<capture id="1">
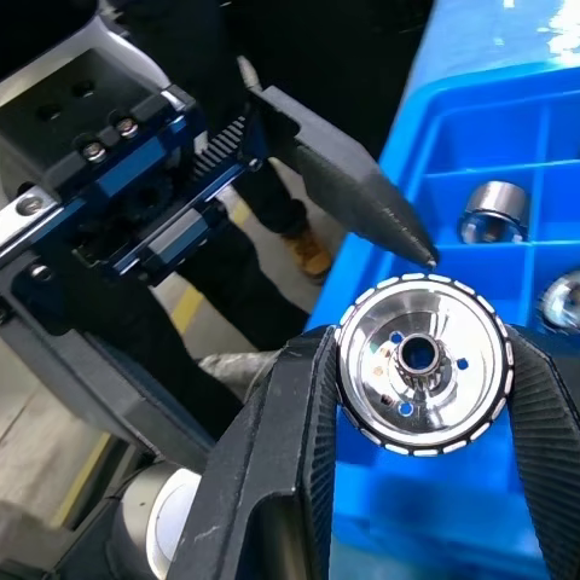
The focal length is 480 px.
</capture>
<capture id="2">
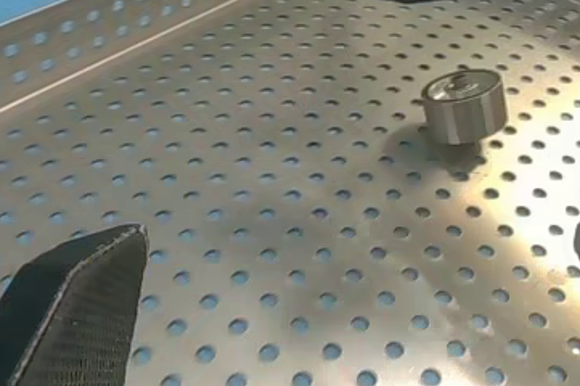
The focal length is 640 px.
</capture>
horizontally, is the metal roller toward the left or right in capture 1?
right
